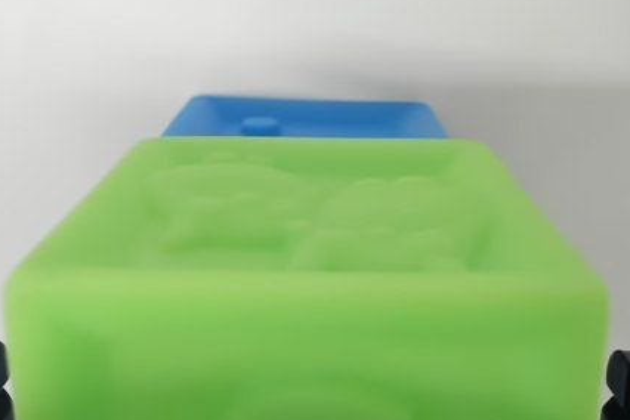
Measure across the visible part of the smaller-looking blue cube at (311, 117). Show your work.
True span ≈ 5.4 cm
Endpoints: (176, 115), (438, 119)
Span in pixels = sqrt((438 - 176)^2 + (119 - 115)^2) = 262 px
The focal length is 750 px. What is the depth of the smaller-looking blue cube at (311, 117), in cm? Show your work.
Depth = focal length * true span / span in pixels = 750 * 5.4 / 262 = 15.5 cm
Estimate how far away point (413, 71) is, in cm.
16.4
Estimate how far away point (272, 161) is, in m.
0.100
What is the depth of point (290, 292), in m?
0.068
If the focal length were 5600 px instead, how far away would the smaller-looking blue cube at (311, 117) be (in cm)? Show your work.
Depth = focal length * true span / span in pixels = 5600 * 5.4 / 262 = 115.4 cm
